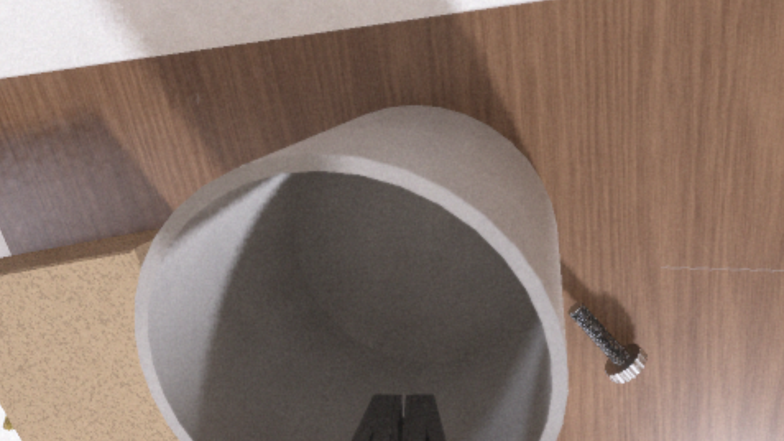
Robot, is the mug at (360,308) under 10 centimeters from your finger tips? Yes
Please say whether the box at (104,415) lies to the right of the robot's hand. No
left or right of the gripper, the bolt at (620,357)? My answer: right.
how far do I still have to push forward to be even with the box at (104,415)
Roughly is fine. About 5 centimeters along the axis.
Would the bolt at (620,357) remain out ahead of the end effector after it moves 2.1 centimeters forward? Yes
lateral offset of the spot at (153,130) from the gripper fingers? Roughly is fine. About 9 centimeters left, I think.
